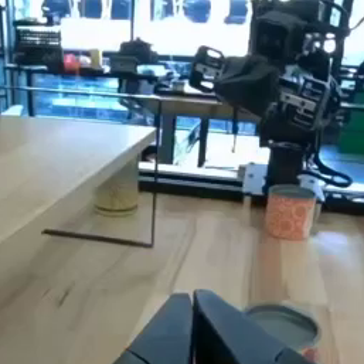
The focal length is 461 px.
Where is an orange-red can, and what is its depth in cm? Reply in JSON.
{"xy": [292, 213], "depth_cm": 59.8}
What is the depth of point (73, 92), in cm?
367.5
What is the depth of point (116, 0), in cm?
356.6
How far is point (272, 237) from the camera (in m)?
0.617
